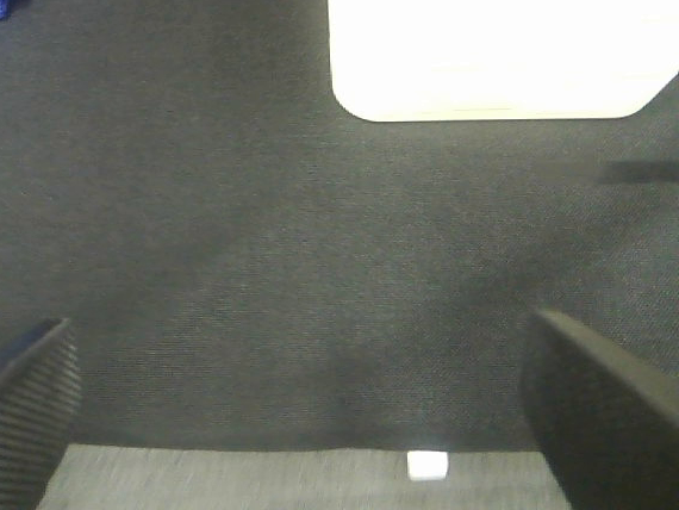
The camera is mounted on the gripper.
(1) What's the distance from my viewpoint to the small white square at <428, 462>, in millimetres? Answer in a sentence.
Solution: From the look of it, the small white square at <428, 462> is 299 mm from the camera.
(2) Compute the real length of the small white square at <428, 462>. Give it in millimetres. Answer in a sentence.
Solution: The length of the small white square at <428, 462> is about 20 mm.
